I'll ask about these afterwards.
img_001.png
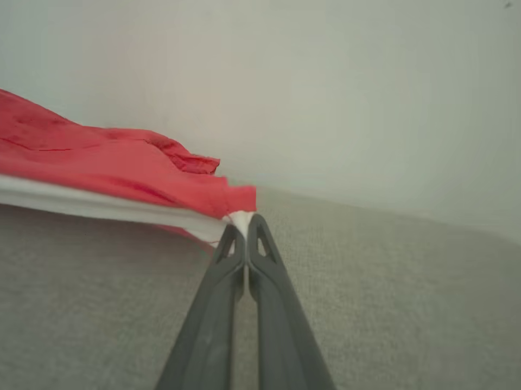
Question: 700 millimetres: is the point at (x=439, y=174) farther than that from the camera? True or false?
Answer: False.

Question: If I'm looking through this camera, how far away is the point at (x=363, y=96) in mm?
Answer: 379

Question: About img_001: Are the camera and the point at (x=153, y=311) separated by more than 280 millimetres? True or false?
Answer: False.

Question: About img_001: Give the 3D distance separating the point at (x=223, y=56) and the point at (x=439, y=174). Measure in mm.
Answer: 371

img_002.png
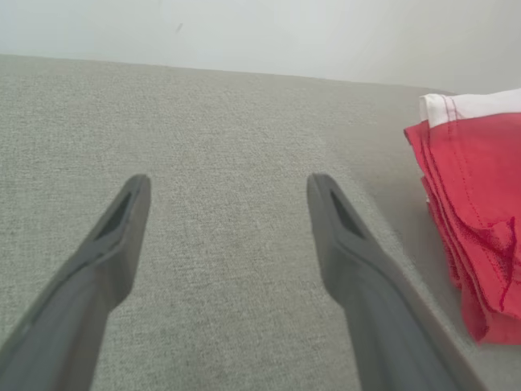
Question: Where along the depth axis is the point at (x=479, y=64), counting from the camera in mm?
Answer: 887

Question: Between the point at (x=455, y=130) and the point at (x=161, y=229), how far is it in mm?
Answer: 197

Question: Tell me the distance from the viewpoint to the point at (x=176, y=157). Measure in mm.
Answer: 272

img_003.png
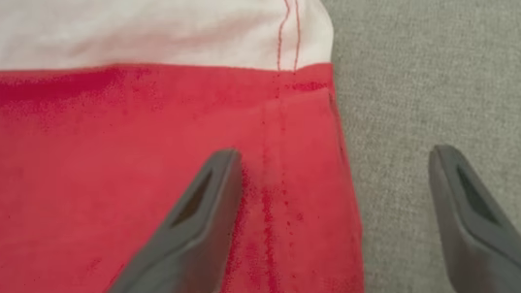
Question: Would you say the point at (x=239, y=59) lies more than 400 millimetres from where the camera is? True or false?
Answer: False.

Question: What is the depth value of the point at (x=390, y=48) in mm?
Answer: 170

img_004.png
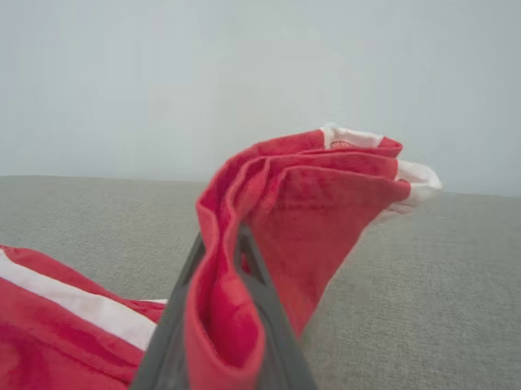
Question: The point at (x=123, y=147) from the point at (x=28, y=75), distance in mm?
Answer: 233

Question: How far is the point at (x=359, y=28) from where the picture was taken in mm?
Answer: 470

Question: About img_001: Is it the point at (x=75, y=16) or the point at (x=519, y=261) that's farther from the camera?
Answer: point at (x=75, y=16)

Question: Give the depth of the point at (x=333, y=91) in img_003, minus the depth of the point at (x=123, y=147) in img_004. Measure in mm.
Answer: -500

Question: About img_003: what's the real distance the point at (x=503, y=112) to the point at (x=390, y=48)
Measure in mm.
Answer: 50

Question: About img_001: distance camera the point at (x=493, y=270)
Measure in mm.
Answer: 215

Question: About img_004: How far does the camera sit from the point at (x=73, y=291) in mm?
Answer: 189

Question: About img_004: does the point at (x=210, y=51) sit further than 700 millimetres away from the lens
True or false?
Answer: False.

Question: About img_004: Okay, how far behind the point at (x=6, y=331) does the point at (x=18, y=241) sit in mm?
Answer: 154

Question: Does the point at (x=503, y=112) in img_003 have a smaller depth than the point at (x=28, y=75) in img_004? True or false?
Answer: True.

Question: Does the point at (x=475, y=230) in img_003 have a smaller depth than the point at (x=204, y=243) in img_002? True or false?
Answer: True.

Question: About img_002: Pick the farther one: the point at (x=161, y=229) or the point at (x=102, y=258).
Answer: point at (x=161, y=229)

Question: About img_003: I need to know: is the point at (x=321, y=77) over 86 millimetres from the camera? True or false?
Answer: True.

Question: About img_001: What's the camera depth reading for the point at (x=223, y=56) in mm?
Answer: 381

